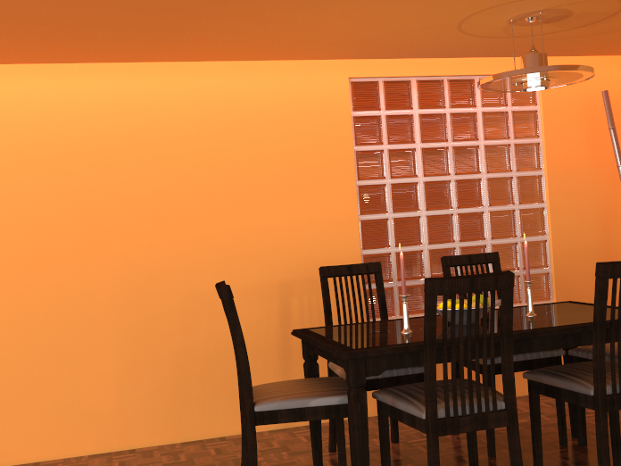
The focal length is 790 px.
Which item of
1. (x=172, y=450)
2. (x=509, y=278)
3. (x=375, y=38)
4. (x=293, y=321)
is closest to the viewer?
(x=509, y=278)

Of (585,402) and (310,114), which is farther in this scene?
(310,114)

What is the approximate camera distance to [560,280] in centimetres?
428

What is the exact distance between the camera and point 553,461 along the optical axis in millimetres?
3072

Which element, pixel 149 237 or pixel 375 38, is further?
pixel 149 237

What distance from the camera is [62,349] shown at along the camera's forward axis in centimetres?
363

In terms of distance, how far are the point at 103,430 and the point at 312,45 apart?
1985 mm

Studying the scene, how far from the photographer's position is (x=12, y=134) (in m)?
3.58

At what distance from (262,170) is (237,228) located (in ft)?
1.02

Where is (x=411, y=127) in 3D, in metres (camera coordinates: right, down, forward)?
(0.52, -0.55, 4.09)

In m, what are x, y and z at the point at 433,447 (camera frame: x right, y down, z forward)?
(0.36, 0.64, 2.35)

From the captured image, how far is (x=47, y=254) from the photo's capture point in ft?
11.9

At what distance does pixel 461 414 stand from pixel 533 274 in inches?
79.9

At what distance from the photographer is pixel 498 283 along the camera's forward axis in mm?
2348

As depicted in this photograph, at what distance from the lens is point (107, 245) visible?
368 centimetres

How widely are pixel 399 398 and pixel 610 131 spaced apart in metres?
2.28

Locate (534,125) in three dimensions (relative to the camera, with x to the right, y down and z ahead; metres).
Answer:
(1.21, -0.58, 4.27)

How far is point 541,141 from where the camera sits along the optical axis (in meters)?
4.27

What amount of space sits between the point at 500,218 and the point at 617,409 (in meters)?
1.82

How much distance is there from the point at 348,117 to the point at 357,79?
201 millimetres

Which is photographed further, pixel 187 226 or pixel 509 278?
pixel 187 226

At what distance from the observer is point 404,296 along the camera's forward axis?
280 centimetres

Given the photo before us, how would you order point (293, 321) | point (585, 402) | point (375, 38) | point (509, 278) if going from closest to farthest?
point (509, 278)
point (585, 402)
point (375, 38)
point (293, 321)
